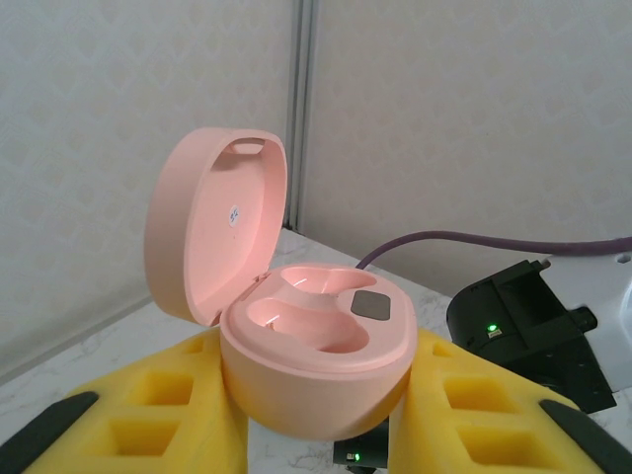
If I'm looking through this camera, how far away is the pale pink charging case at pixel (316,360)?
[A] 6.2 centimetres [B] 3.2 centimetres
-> [A]
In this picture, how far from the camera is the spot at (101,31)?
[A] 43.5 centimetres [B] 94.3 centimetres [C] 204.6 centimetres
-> [A]
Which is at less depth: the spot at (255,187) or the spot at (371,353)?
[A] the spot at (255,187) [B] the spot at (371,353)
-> [B]
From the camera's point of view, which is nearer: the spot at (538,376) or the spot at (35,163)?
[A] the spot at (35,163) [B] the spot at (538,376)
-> [B]
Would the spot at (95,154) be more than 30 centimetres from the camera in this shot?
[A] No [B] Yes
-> [B]
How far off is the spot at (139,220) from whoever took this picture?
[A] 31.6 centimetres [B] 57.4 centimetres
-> [B]
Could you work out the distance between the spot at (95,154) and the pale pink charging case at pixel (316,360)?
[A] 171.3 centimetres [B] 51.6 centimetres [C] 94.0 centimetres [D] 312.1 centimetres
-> [B]
